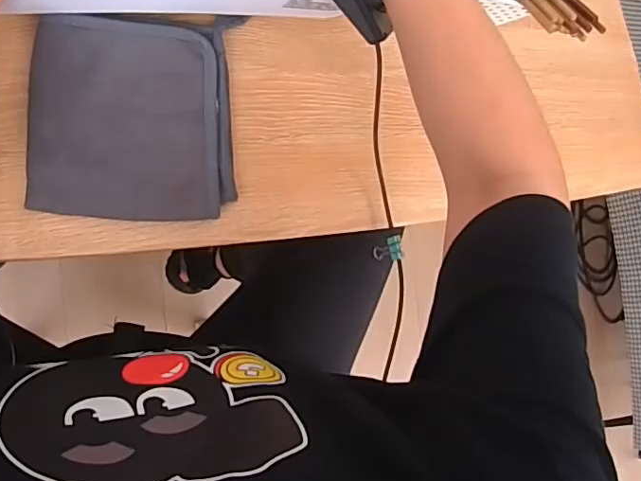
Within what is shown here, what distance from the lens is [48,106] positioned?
36.2 cm

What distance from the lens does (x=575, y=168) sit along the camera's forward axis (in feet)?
1.987

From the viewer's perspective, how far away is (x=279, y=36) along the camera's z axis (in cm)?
46.2

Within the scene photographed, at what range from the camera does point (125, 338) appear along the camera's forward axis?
1.510ft

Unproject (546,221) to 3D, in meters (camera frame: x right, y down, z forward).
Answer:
(0.128, -0.007, 0.312)

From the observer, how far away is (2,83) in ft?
1.158

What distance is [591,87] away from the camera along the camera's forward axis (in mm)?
644

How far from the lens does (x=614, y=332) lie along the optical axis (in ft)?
6.442

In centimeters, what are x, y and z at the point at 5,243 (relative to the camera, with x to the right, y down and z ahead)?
(-21.2, 0.8, 35.4)

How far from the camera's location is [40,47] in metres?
0.363

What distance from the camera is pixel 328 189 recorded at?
18.36 inches

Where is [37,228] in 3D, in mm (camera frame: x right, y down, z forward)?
(-192, -3, 364)

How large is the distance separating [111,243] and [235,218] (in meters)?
0.092
